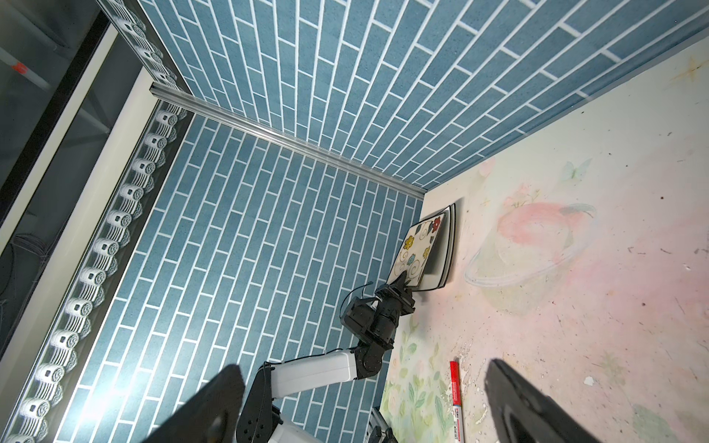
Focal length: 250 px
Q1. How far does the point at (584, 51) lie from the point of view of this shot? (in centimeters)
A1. About 37.7 cm from the camera.

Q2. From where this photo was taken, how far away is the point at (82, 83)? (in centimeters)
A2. Estimated at 167.1 cm.

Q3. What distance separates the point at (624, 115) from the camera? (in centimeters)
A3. It's 36.0 cm away.

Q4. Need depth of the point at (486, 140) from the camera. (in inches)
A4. Estimated at 24.2 in.

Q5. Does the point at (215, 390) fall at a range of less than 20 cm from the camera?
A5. Yes

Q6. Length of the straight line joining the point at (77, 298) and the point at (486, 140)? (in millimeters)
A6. 1141 mm

